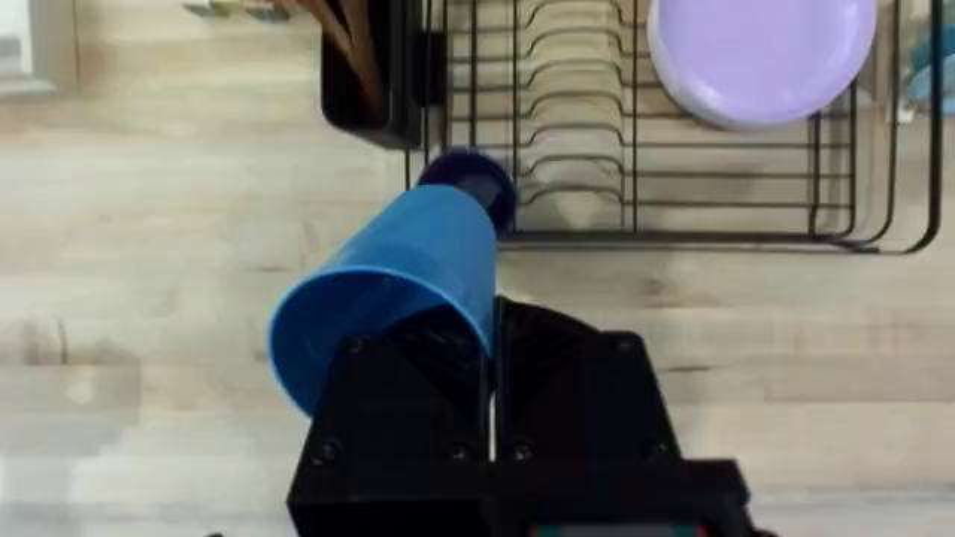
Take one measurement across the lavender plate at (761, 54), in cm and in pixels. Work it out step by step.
Physical size ~ 16.3 cm
Edge pixels: (654, 64), (863, 64)
Size in pixels = 863 - 654 = 209 px
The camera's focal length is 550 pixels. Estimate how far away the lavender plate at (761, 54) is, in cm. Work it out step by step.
Depth = focal length * physical size / size in pixels = 550 * 16.3 / 209 = 42.9 cm
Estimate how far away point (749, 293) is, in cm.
50.7
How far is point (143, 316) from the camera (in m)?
0.538
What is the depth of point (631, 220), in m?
0.512
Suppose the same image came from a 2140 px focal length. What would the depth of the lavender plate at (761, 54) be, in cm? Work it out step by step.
Depth = focal length * physical size / size in pixels = 2140 * 16.3 / 209 = 166.9 cm
